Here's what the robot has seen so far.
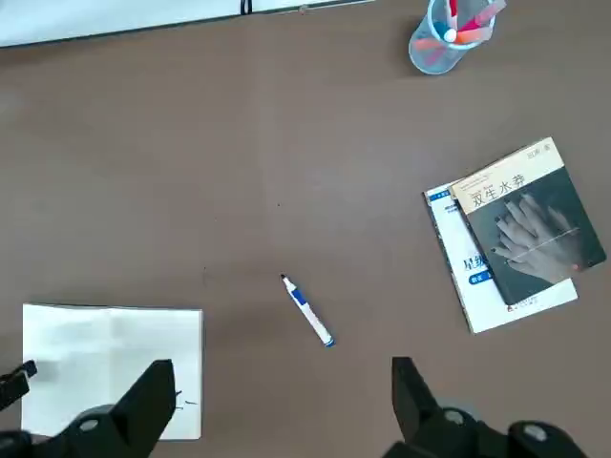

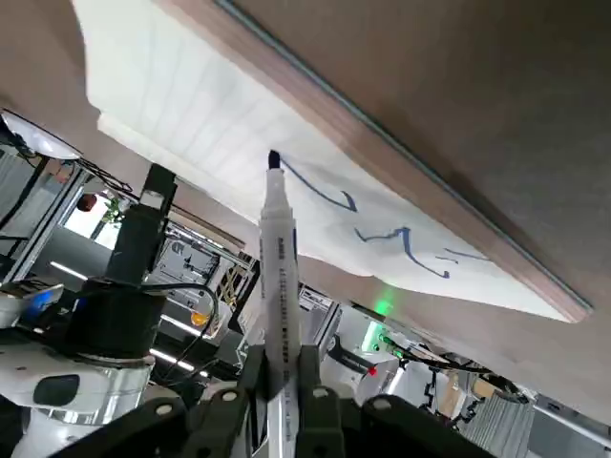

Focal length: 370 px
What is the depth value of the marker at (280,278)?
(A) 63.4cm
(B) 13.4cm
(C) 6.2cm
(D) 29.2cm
B

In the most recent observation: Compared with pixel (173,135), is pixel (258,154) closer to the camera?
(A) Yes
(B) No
A

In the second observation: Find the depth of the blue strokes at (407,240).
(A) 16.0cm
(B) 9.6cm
A

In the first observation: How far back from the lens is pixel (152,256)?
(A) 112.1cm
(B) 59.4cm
B

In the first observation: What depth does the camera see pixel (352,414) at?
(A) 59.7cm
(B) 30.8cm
A

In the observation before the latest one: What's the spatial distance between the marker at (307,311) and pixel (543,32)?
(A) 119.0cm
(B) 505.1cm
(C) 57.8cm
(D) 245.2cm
C

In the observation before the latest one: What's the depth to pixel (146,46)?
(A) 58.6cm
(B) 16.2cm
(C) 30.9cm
A

